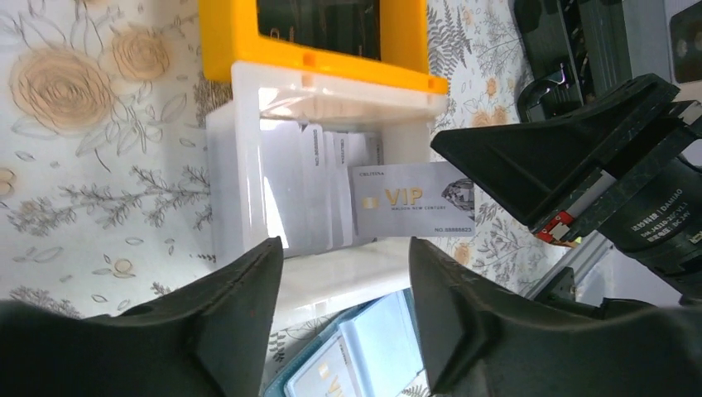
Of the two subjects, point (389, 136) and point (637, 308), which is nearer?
point (389, 136)

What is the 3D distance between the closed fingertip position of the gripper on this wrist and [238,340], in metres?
0.07

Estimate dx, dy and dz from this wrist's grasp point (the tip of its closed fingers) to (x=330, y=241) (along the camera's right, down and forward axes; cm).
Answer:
(-1.4, 1.1, 12.0)

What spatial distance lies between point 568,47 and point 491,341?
0.46 m

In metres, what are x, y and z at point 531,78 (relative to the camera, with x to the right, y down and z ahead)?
(0.236, -0.163, 0.465)

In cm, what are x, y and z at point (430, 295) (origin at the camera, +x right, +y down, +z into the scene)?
(2.5, 3.0, 11.5)

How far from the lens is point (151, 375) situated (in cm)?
5.5

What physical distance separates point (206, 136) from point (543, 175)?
0.21 meters

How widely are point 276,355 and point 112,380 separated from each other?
0.22m

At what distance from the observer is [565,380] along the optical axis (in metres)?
0.05

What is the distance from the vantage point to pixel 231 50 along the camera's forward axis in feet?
0.49

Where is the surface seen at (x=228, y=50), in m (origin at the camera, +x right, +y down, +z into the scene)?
(-0.053, -0.065, 0.151)

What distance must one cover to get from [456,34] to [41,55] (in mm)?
337

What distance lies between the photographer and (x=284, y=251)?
0.809ft

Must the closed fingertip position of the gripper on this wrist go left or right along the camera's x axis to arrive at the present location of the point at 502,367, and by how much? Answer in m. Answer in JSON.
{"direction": "right", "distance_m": 0.028}

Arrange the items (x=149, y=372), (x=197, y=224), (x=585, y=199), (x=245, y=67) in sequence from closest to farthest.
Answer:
1. (x=149, y=372)
2. (x=245, y=67)
3. (x=585, y=199)
4. (x=197, y=224)

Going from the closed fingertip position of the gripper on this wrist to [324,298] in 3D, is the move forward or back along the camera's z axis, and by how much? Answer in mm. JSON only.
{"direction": "forward", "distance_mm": 33}

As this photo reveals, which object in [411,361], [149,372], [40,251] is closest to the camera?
[149,372]

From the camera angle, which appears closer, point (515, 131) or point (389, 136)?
point (515, 131)

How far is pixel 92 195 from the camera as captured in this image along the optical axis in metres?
0.18

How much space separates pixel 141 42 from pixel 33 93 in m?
0.06

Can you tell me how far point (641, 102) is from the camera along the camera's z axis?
18.2 centimetres

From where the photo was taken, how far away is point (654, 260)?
0.661ft

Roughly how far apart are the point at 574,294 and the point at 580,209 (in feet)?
1.50

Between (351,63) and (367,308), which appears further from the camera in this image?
(367,308)

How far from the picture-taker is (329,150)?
25.9 centimetres

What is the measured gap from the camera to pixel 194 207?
21.3 centimetres
